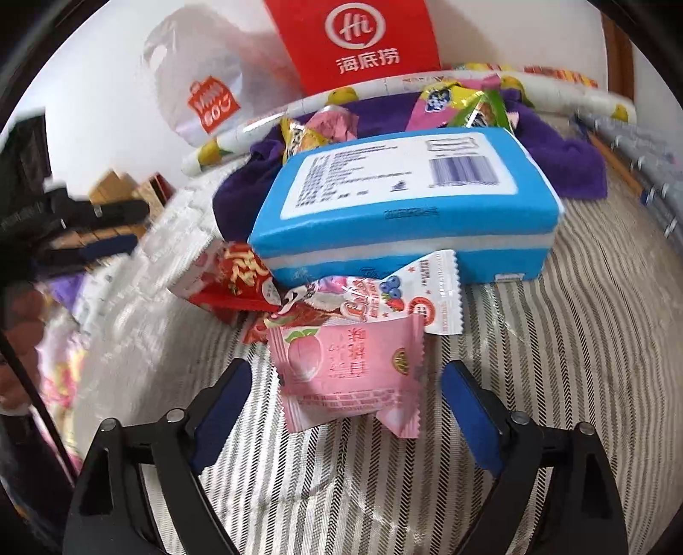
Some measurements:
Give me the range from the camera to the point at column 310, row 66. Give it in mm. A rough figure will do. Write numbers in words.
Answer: Three hundred one millimetres.
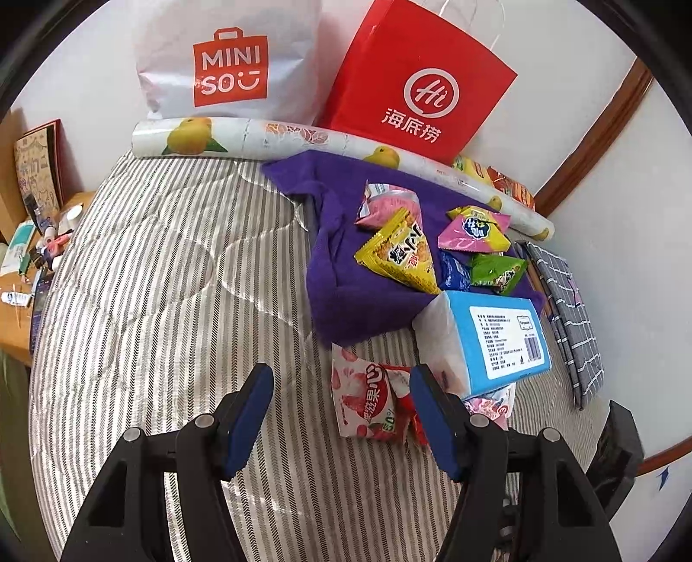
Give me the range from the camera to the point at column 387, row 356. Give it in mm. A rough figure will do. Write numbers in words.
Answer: Two hundred twenty-six millimetres.
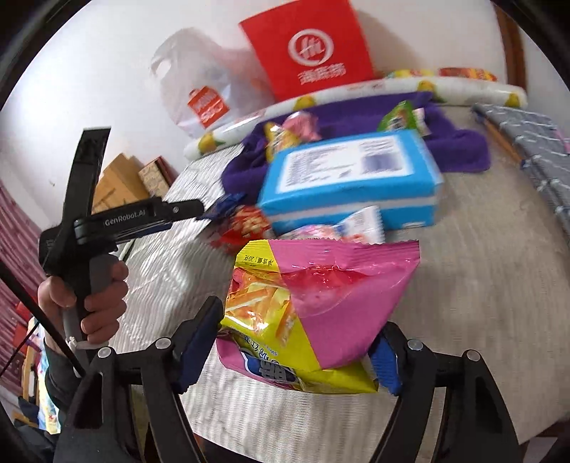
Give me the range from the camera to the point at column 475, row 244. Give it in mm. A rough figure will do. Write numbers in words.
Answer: One hundred forty-five millimetres.
